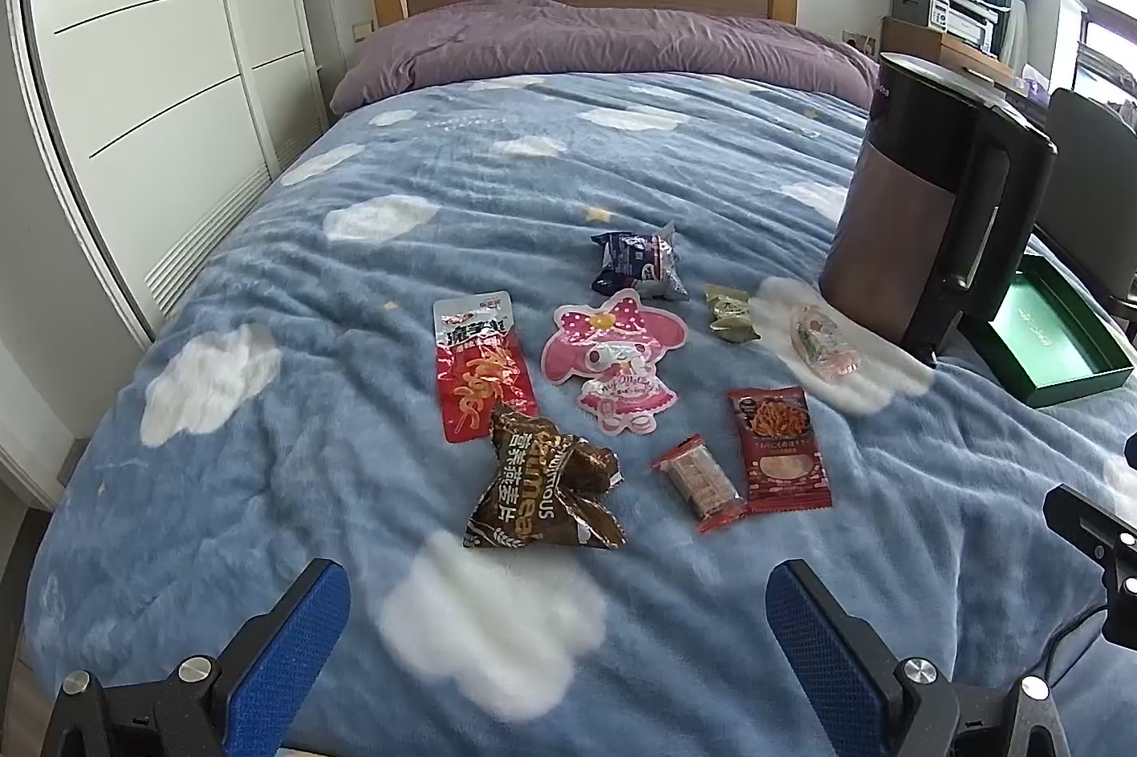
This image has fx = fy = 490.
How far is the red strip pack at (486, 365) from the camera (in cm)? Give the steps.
True span ≈ 6.3 cm
Edge pixels: (437, 372), (524, 360)
Span in pixels = √((524 - 437)² + (372 - 360)²) = 88 px
Depth = focal length · true span / span in pixels = 490 · 6.3 / 88 = 35.1 cm
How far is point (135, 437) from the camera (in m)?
0.341
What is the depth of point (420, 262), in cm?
43.2
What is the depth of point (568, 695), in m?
0.212
